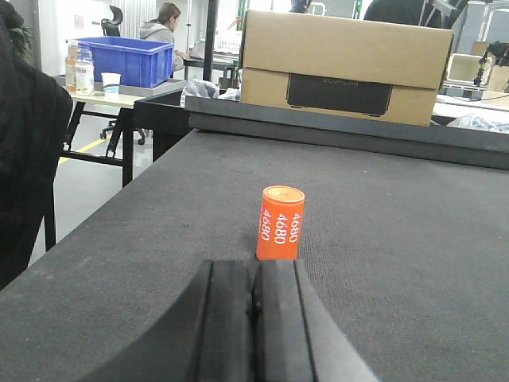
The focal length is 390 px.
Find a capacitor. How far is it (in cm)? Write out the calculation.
Pixel: (279, 224)
Opposite edges: (260, 221), (301, 225)
Apparent size = √((301 − 260)² + (225 − 221)²) = 41 px
Physical size ≈ 4.4 cm
Depth = focal length × physical size / apparent size = 390 × 4.4 / 41 = 41.9 cm
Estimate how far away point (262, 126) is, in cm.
95.9
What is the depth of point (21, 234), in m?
0.786
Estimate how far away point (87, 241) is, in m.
0.457
